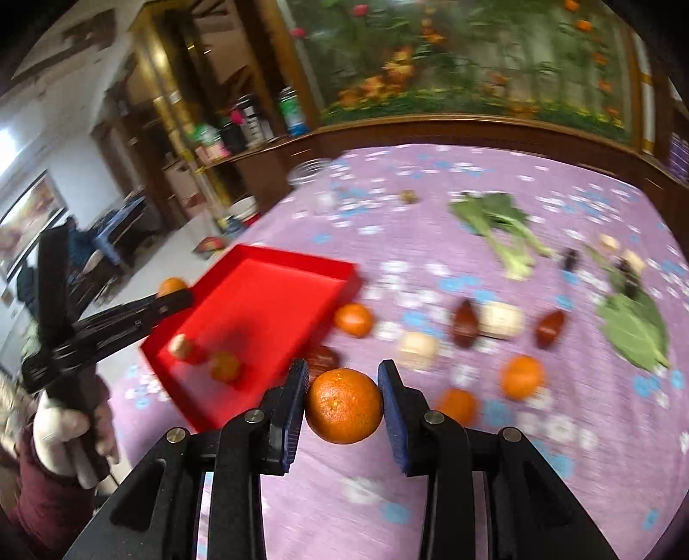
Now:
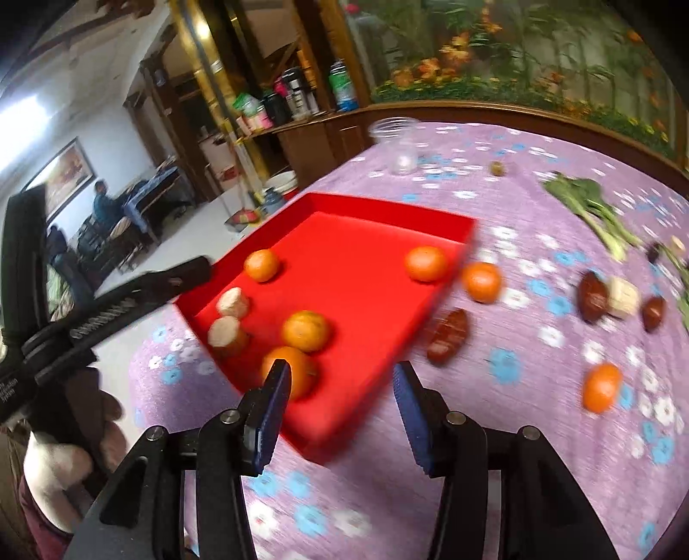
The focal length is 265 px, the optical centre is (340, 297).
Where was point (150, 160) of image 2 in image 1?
[118, 191]
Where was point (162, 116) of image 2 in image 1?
[127, 147]
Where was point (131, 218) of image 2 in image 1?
[103, 251]
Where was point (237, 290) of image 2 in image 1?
[182, 336]
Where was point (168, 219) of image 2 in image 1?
[139, 249]
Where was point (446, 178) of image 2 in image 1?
[358, 213]
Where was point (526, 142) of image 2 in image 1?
[452, 158]
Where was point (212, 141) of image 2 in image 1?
[177, 167]
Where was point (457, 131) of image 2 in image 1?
[386, 156]
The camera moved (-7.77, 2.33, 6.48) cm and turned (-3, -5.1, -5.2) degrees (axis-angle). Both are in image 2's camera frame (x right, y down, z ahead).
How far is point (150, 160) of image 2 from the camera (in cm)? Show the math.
In image 1: (118, 191)
Lens distortion: too large to triangulate
Depth ≈ 324.6 cm
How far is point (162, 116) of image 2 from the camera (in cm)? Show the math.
In image 1: (127, 147)
Lens distortion: too large to triangulate
Depth ≈ 223.2 cm
